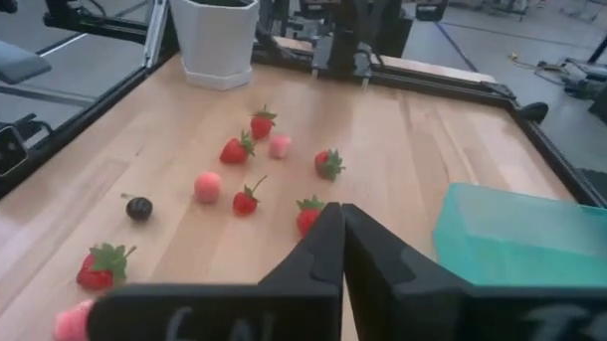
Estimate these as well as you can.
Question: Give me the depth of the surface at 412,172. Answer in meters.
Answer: 0.47

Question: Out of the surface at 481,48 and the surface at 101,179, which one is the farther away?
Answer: surface at 481,48

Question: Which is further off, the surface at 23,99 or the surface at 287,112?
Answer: surface at 23,99

